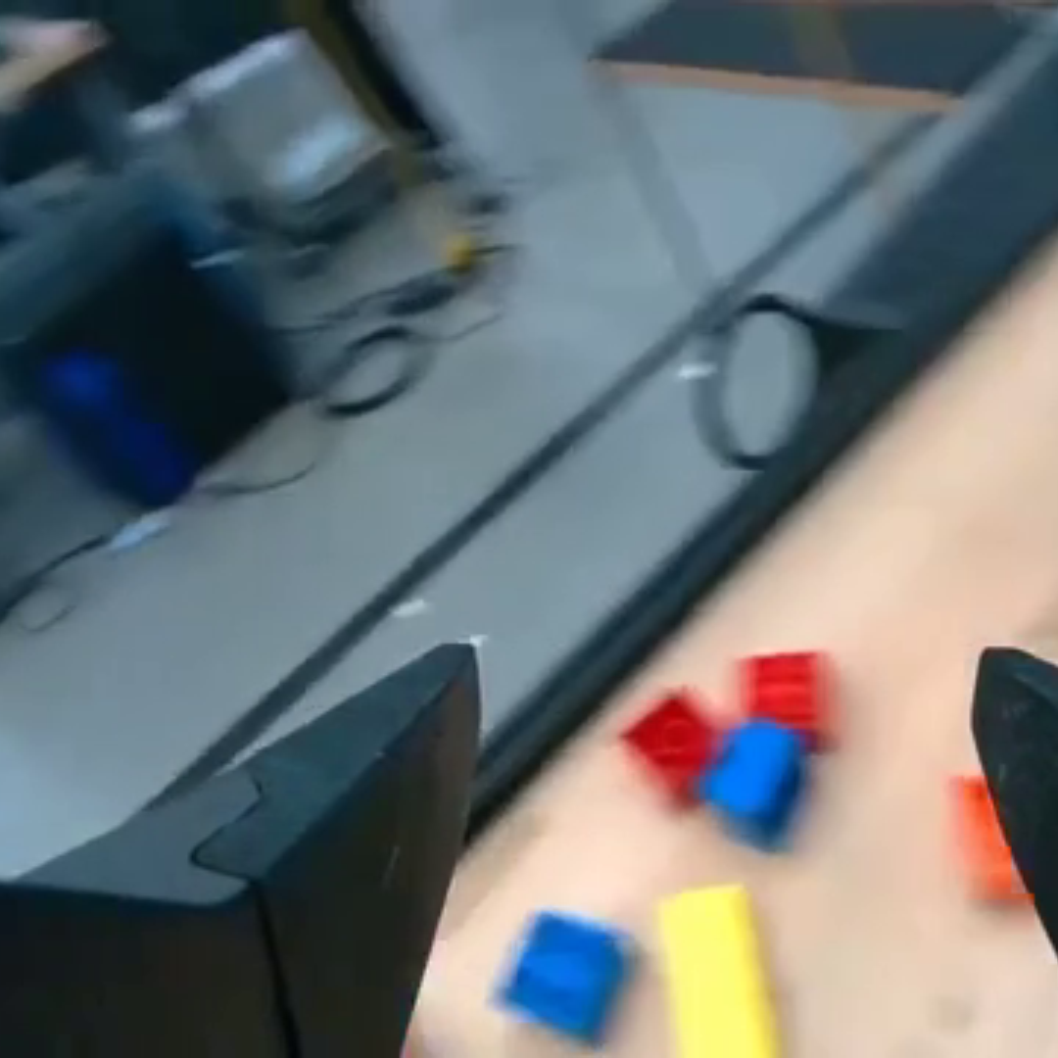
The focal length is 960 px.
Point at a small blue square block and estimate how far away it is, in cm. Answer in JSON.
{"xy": [559, 988], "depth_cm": 29.4}
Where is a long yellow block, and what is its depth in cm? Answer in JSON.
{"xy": [715, 997], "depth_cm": 28.3}
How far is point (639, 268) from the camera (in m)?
2.266
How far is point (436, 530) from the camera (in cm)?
188.1
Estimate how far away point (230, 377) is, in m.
2.309
